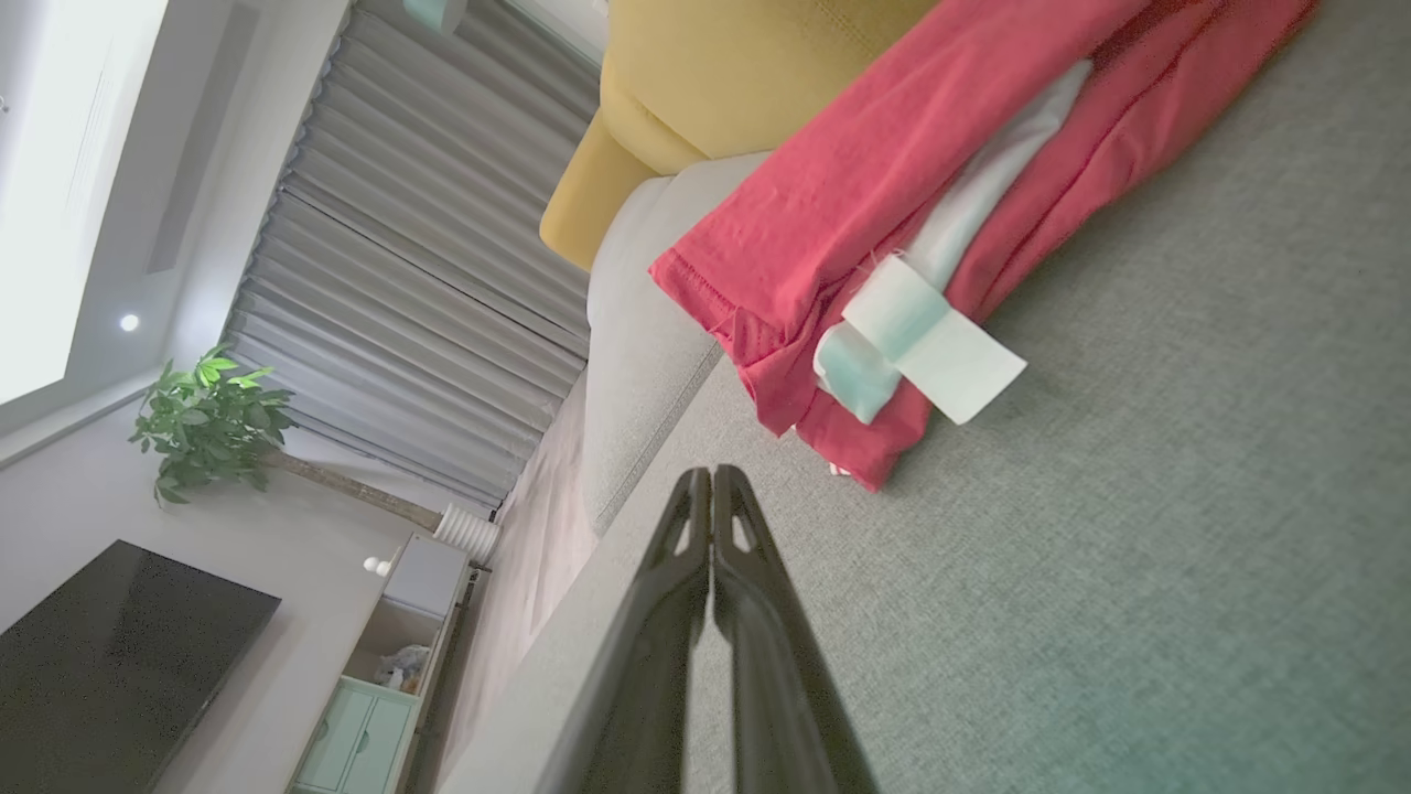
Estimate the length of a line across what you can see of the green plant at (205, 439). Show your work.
Real size ≈ 78.7 cm
Opposite edges: (177, 503), (238, 365)
Size in pixels = √((238 - 177)² + (503 - 365)²) = 151 px
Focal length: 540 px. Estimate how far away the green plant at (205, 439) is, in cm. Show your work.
Distance from the camera = focal length · real size / size in pixels = 540 · 78.7 / 151 = 281.4 cm
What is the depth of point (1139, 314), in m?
0.15
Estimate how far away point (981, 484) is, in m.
0.16
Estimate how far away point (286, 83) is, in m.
2.82
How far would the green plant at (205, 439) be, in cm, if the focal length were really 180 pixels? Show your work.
Distance from the camera = focal length · real size / size in pixels = 180 · 78.7 / 151 = 93.8 cm
